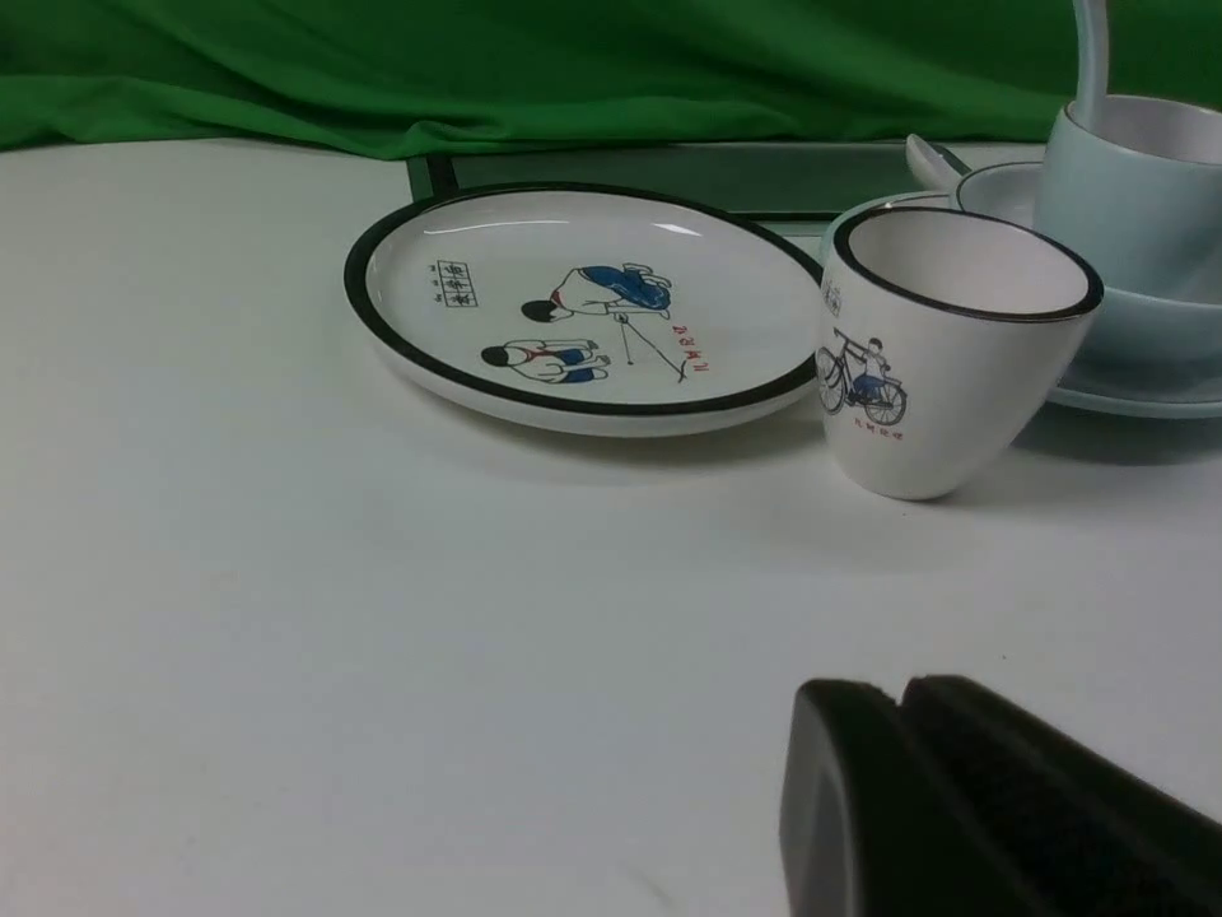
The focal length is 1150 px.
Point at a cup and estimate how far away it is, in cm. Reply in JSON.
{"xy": [917, 399], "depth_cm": 33.4}
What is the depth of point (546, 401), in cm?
36.2
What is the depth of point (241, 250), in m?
0.490
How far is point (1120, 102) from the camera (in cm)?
43.3
